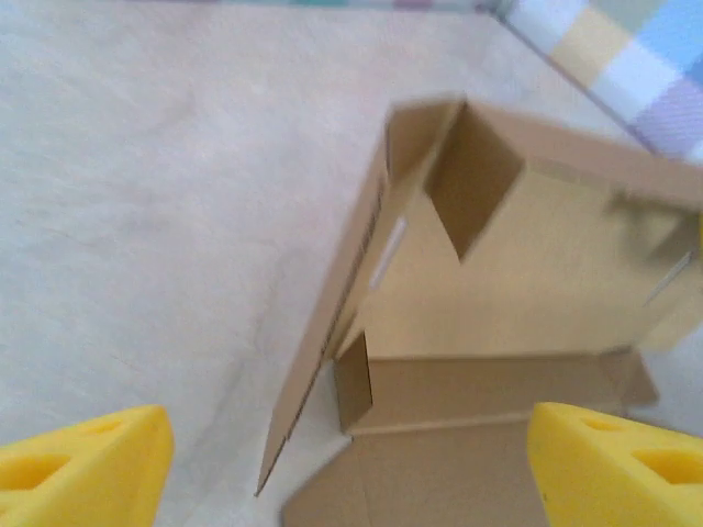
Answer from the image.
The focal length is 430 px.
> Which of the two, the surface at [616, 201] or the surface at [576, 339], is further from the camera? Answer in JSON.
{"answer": "surface at [576, 339]"}
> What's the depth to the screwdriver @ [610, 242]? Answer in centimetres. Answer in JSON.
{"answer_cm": null}
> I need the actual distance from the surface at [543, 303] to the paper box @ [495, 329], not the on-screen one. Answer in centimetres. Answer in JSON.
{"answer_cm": 2.9}
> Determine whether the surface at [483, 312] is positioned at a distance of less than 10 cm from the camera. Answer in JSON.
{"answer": false}
